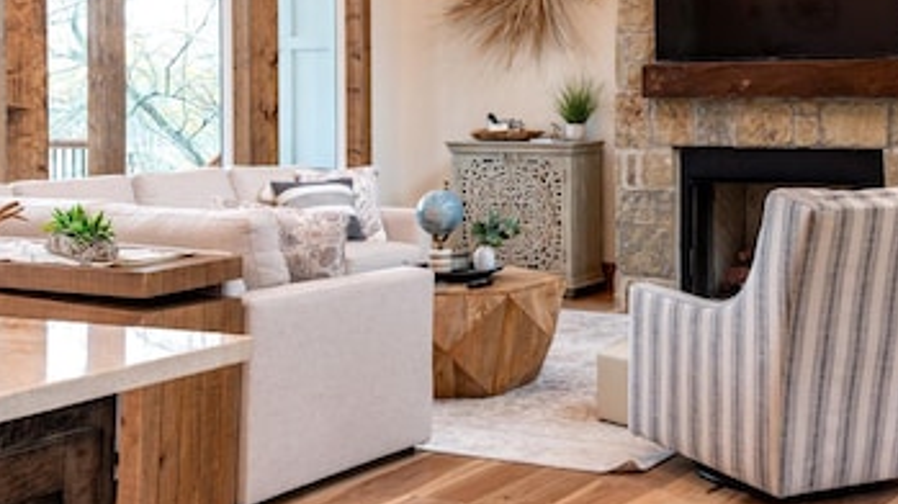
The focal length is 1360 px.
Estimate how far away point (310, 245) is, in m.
3.938
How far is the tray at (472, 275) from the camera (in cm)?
508.2
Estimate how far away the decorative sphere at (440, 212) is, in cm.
531.6
